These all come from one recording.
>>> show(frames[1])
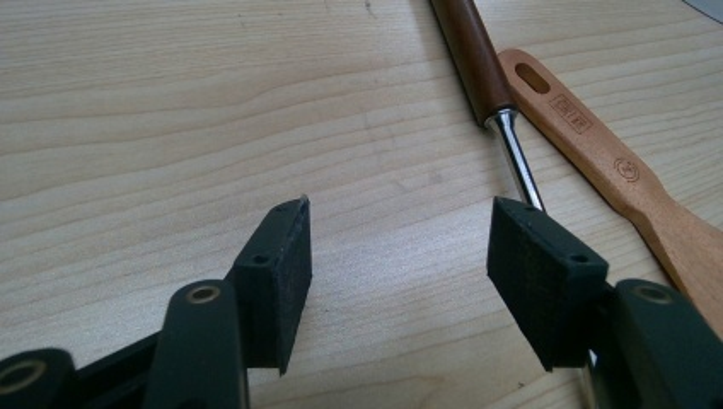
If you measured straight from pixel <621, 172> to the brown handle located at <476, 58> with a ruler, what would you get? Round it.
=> 8 centimetres
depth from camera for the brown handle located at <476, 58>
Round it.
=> 16 centimetres
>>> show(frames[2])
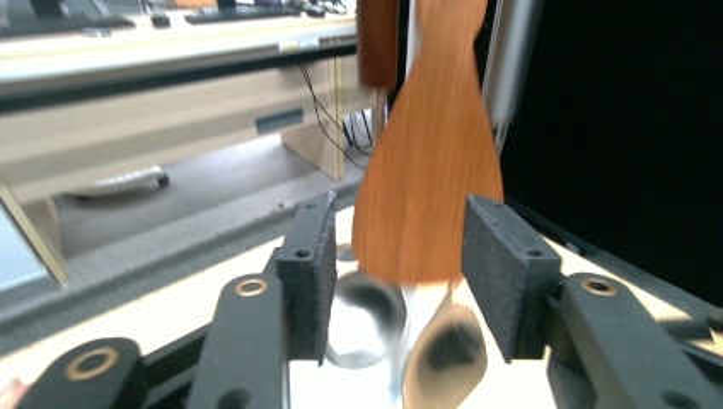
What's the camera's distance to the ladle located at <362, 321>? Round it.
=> 25 centimetres
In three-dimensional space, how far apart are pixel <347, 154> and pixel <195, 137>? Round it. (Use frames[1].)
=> 6 centimetres
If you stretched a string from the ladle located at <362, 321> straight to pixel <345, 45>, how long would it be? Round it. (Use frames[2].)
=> 113 centimetres
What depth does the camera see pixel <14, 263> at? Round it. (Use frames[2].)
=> 115 centimetres
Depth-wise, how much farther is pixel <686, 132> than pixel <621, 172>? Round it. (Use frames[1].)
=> 3 centimetres
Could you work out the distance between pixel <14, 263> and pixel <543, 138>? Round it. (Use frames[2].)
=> 173 centimetres
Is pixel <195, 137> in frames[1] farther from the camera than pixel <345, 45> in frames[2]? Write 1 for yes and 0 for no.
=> 0
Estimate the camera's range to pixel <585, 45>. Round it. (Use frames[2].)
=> 102 centimetres
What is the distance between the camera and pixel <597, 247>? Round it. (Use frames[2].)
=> 124 centimetres
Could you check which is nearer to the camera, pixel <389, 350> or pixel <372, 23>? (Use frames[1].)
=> pixel <389, 350>
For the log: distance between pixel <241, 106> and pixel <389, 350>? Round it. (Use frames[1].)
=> 11 centimetres
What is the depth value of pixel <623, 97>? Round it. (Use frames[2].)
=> 99 centimetres
